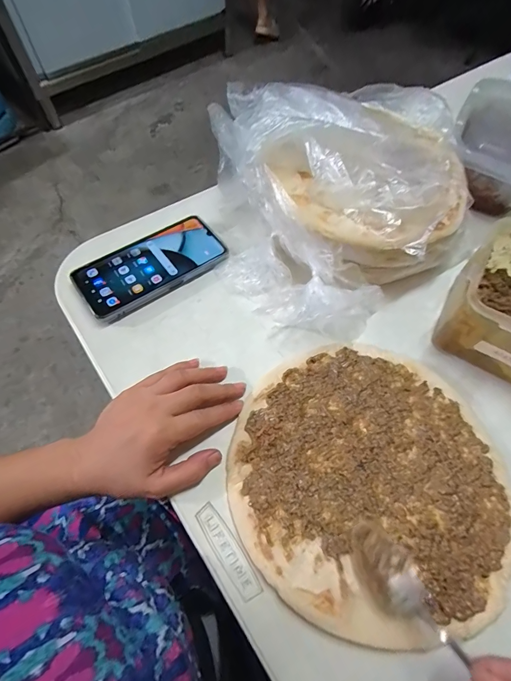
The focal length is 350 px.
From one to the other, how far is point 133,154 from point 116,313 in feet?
4.65

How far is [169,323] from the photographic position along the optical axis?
389mm

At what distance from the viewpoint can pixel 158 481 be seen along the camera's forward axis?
28.9 centimetres

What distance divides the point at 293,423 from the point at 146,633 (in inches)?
8.23

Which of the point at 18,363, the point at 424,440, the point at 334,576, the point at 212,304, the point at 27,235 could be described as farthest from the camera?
the point at 27,235

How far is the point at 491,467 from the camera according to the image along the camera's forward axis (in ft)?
1.04

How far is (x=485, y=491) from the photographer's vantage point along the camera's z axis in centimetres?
30.7

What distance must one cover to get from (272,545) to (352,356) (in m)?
0.19

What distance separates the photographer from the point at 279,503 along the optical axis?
29.7cm

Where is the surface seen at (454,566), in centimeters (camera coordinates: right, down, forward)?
(15.6, 17.7, 27.7)

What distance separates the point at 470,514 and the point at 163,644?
0.28 metres

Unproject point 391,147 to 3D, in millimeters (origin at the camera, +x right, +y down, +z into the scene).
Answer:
(155, -220, 403)

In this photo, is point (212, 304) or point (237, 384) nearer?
point (237, 384)

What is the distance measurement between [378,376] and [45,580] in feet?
1.02

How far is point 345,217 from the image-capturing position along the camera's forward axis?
37.4 cm

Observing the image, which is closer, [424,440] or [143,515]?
[424,440]

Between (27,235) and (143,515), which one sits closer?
(143,515)

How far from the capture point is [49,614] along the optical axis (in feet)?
0.68

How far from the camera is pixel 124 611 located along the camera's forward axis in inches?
11.62

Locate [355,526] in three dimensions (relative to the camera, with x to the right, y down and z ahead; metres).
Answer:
(0.082, 0.152, 0.289)

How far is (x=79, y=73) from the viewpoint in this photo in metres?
1.53

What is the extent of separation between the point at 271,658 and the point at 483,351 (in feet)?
1.05

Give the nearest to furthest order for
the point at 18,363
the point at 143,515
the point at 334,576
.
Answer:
the point at 334,576, the point at 143,515, the point at 18,363
